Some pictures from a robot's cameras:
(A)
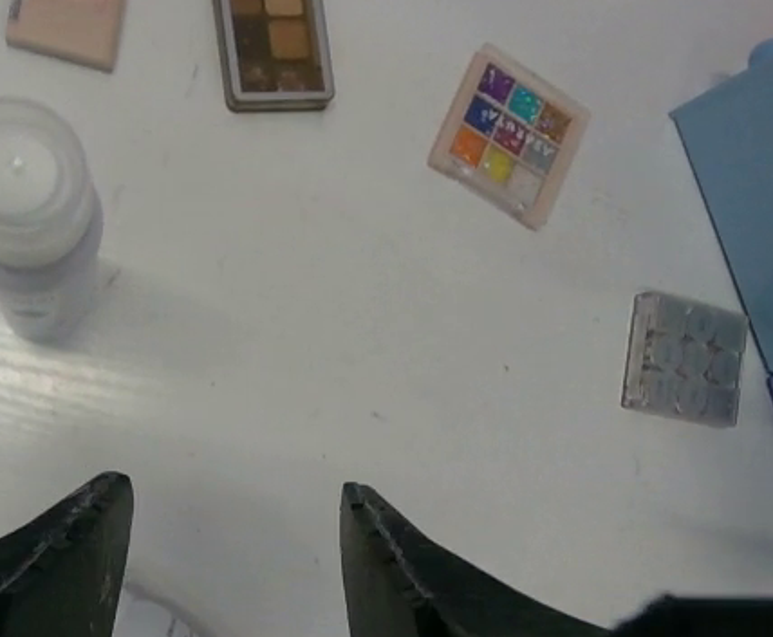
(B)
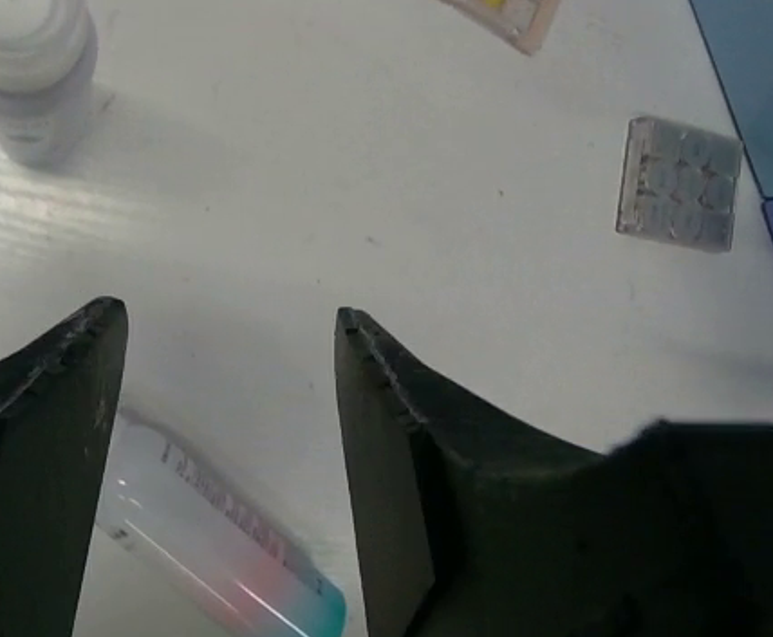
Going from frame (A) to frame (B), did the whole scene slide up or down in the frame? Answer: Up.
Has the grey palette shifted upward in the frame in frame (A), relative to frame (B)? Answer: No.
